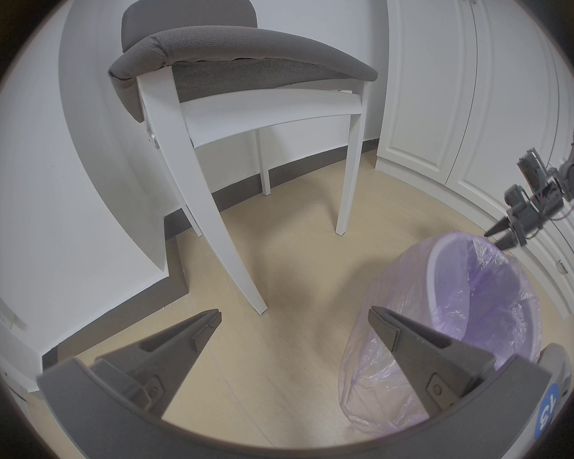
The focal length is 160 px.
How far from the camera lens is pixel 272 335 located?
1.014 feet

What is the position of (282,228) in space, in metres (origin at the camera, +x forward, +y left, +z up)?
(0.546, 0.016, 0.004)

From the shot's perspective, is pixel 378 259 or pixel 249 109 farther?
pixel 378 259

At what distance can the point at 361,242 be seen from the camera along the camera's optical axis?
47.6 centimetres

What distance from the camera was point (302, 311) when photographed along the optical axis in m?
0.34

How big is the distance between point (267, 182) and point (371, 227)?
0.44 meters

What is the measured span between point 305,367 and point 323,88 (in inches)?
22.77

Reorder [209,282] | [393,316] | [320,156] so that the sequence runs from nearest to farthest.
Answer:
[393,316], [209,282], [320,156]

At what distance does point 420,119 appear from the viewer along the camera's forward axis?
19.68 inches

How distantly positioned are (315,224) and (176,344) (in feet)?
1.71

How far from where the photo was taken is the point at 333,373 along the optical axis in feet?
0.79

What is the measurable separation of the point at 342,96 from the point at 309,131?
0.56 metres

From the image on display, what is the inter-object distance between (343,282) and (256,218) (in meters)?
0.38

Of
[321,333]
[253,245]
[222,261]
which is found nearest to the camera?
[222,261]

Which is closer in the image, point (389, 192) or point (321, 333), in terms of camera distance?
point (321, 333)

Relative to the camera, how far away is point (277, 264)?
44.4 cm

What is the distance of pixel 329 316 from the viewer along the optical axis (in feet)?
1.08

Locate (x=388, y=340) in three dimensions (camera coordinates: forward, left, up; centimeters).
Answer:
(6.4, -5.2, -5.8)

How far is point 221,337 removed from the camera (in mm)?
307

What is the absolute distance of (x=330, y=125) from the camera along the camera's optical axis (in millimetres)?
753

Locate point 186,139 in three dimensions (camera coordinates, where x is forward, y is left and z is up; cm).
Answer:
(10.3, 7.8, 7.0)

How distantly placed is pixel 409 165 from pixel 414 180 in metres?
0.09

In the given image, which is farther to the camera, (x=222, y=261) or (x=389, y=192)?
(x=389, y=192)
